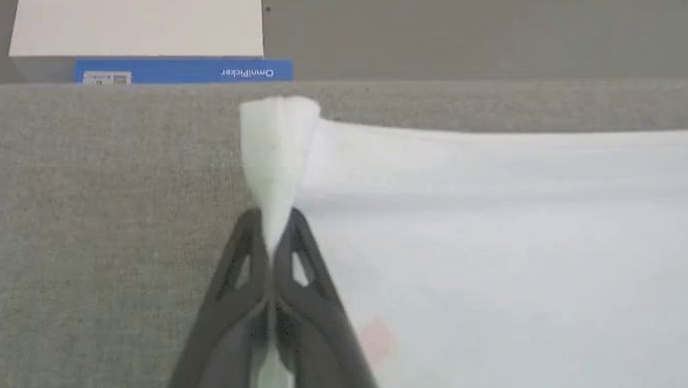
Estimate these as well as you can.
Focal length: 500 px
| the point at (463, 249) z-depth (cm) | 18 |
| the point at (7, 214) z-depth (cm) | 14 |
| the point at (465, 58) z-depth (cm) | 63 |
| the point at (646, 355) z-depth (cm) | 19 |
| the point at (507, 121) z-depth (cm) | 20 |
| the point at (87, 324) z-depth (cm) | 13 |
